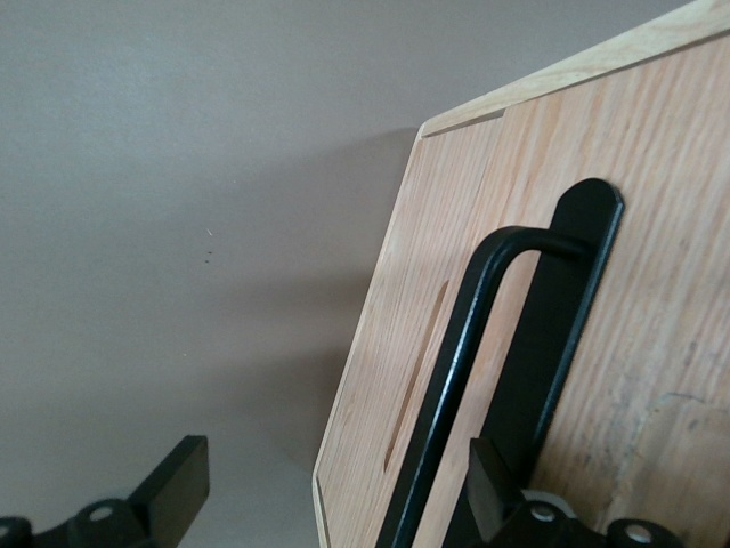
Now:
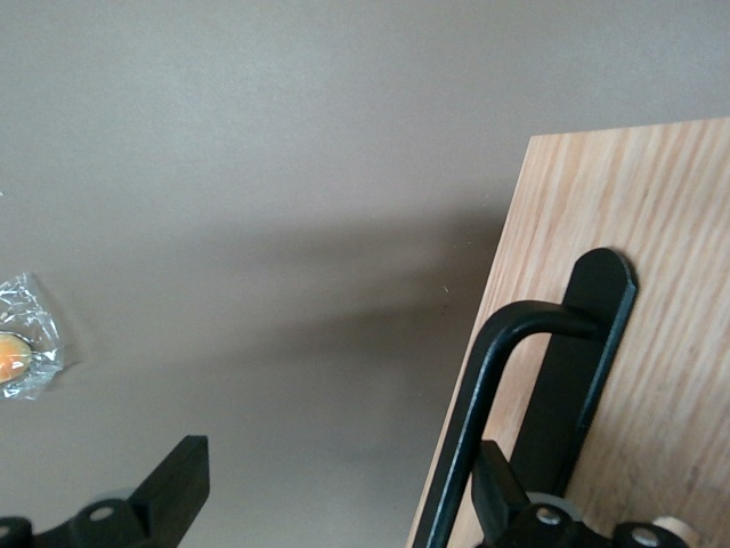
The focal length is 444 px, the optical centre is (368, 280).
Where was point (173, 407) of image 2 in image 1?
out of view
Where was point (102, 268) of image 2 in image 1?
out of view
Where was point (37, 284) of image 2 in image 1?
out of view
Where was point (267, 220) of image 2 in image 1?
out of view
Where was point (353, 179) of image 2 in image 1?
[85, 98]
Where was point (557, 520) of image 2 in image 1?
on the gripper
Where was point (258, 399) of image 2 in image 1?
out of view
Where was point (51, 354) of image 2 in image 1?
out of view
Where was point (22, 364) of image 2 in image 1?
out of view
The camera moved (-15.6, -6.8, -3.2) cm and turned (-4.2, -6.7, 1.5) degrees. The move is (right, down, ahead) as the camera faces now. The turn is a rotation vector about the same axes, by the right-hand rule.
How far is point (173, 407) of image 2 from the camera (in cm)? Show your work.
In image 1: out of view, so can't triangulate
Estimated depth ≈ 38.8 cm
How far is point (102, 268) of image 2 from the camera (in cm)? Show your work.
In image 1: out of view, so can't triangulate
Estimated depth ≈ 35.0 cm
